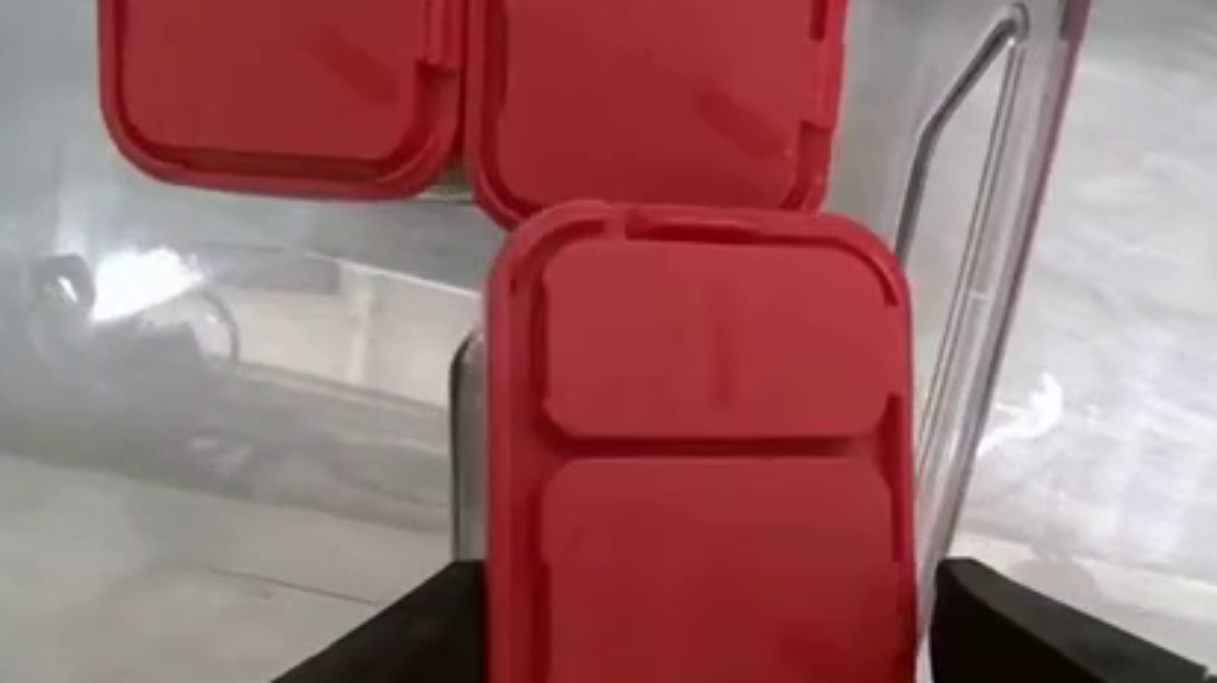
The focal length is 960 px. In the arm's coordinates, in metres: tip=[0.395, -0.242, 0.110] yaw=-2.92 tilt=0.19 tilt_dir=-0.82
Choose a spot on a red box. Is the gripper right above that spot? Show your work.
Red box: pixel (702, 507)
Where the gripper would land: (715, 597)
Gap right in the image ≈ -0.001 m
Gap up in the image ≈ 0.013 m
Image right, in the arm's axes = (cos(yaw), sin(yaw)) = (cos(-2.92), sin(-2.92)) = (-0.976, -0.220)
Image up, in the arm's axes = (-sin(yaw), cos(yaw)) = (0.220, -0.976)
Move = gap right · image right + gap up · image up = -0.001 · (-0.976, -0.220) + 0.013 · (0.220, -0.976) = (0.004, -0.012) m
Goal = tip + move = (0.395, -0.242) + (0.004, -0.012) = (0.399, -0.254) m
Distance to move = √(0.004² + (-0.012)²) = 0.013 m
Lined up (within 0.02 m)? 0.013 < 0.02, so yes
